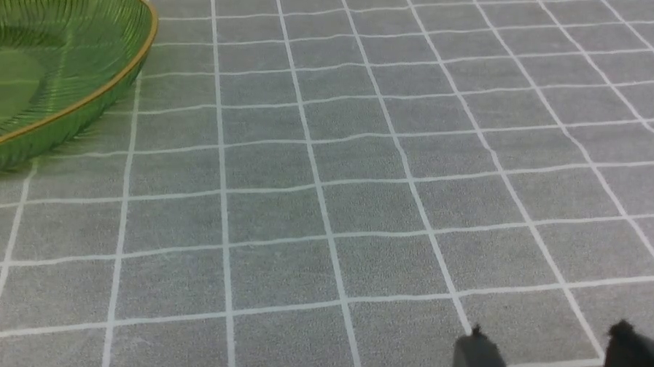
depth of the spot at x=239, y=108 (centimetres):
38.8
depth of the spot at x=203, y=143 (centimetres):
36.0
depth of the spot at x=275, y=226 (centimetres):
31.0
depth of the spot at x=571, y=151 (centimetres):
36.4
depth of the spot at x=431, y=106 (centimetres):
39.5
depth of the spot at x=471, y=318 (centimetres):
27.1
